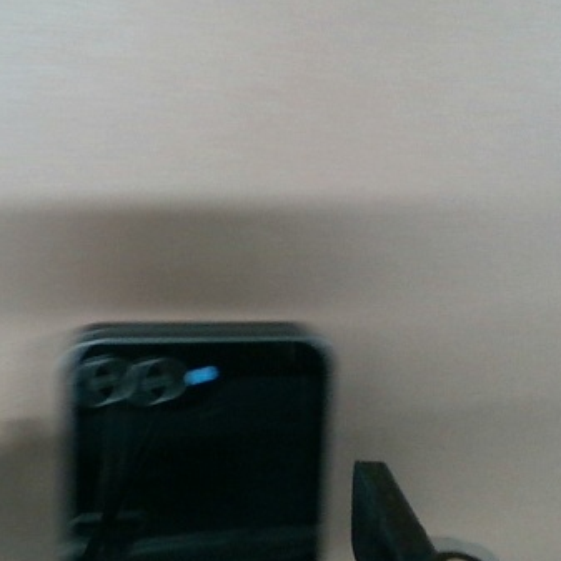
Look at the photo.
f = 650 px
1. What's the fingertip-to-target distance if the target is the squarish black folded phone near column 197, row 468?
8 millimeters
